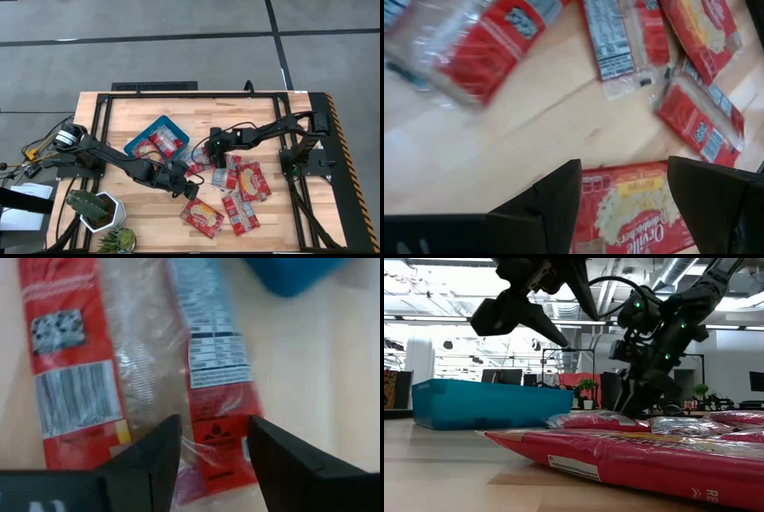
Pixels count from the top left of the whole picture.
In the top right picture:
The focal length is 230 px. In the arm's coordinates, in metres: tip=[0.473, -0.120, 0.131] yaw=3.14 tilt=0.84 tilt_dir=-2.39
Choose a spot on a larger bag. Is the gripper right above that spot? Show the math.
Larger bag: pixel (621, 207)
Where the gripper would land: (529, 170)
Error right in the image: about 0.091 m
Error up in the image: about -0.037 m
Image right, in the arm's axes = (cos(yaw), sin(yaw)) = (cos(3.14), sin(3.14)) = (-1.000, 0.002)
Image up, in the arm's axes = (-sin(yaw), cos(yaw)) = (-0.002, -1.000)
Move = error right * image right + error up * image up = 0.091 * (-1.000, 0.002) + (-0.037) * (-0.002, -1.000) = (-0.091, 0.037) m
New position = tip + move = (0.473, -0.120) + (-0.091, 0.037) = (0.382, -0.083) m
Distance to move = sqrt((-0.091)^2 + 0.037^2) = 0.098 m
Lined up (within 0.02 m)? 0.098 >= 0.02, so no
